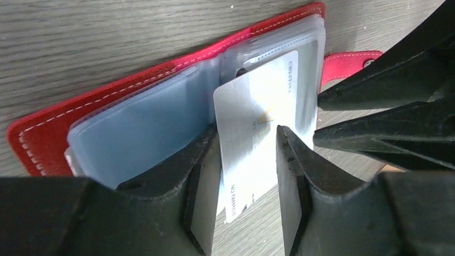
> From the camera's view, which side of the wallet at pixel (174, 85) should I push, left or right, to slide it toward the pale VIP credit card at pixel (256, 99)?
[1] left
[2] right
[1] left
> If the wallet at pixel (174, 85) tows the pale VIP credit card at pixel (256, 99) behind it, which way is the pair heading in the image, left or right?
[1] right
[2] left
[2] left
